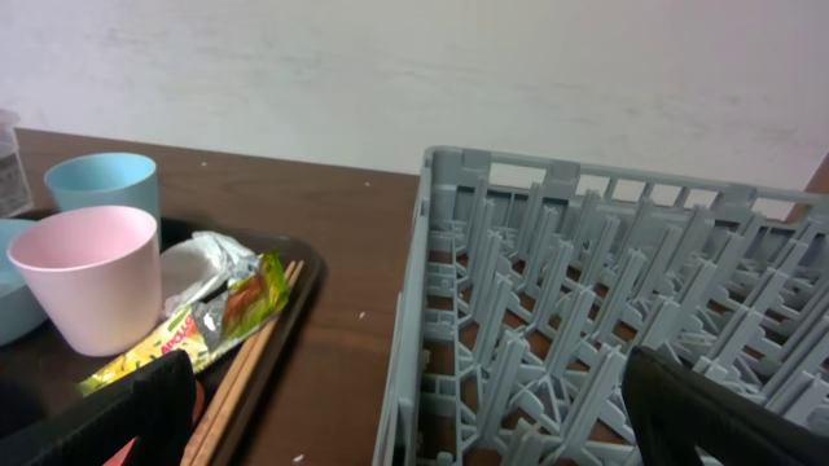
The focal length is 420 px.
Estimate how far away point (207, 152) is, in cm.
60.8
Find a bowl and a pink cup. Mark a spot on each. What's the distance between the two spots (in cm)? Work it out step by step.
Bowl: pixel (21, 311), depth ≈ 27.4 cm
Pink cup: pixel (87, 298), depth ≈ 24.9 cm
Gap across the image ≈ 6.4 cm
Depth gap = 27.4 - 24.9 = 2.5 cm
Distance = √(gap across the image² + depth gap²) = √(6.4² + 2.5²) = 6.9 cm
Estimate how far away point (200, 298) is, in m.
0.303
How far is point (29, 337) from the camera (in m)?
0.290
